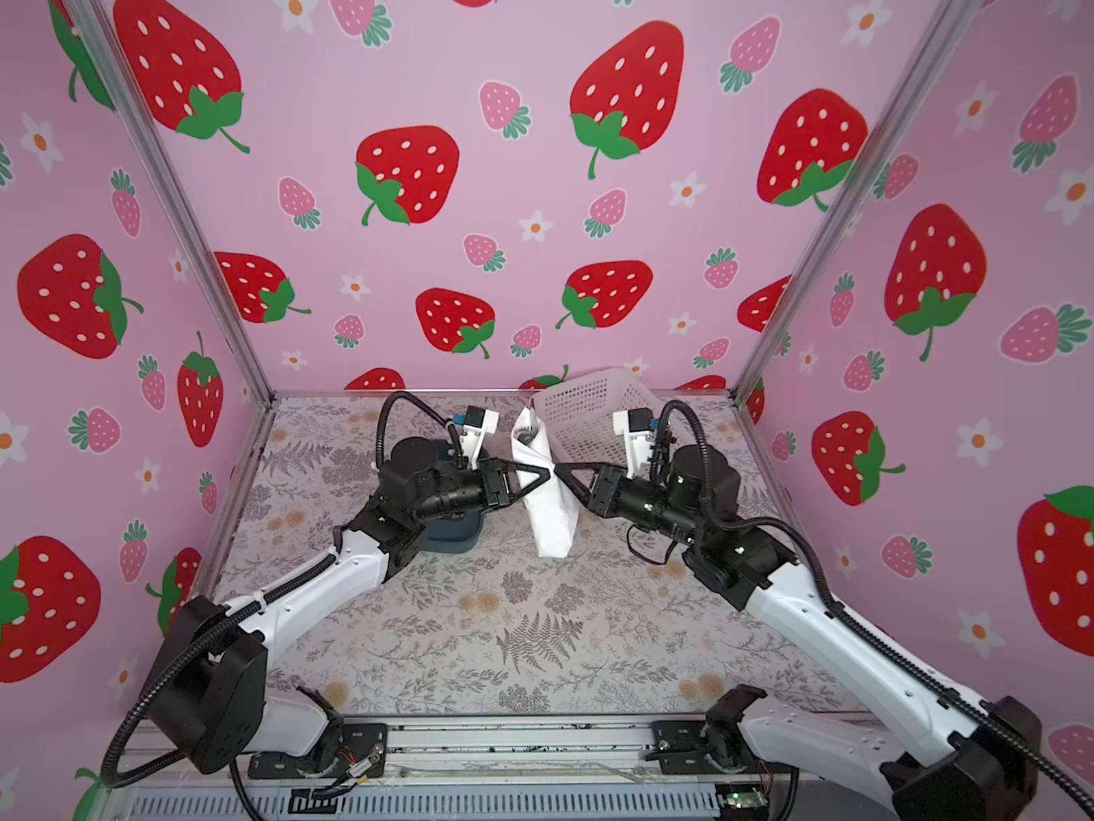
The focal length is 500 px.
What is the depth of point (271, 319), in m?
1.114
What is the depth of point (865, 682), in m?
0.447
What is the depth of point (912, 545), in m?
0.779
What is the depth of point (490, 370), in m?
1.232
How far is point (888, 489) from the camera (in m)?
0.841
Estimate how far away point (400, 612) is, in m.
0.898
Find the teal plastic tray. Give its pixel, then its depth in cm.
(457, 536), 91.4 cm
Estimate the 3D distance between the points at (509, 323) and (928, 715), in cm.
93.2
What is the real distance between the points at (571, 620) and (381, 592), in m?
0.346
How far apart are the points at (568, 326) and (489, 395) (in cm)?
25.1
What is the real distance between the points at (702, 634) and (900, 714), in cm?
45.8
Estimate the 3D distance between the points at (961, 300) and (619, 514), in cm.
57.2
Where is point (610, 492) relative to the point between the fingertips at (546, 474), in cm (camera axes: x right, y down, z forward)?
6.7, 1.6, -8.8
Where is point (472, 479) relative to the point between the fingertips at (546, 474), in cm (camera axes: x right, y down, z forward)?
-10.4, 0.4, -4.2
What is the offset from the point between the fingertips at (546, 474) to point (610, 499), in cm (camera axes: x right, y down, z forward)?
6.7, 2.5, -8.7
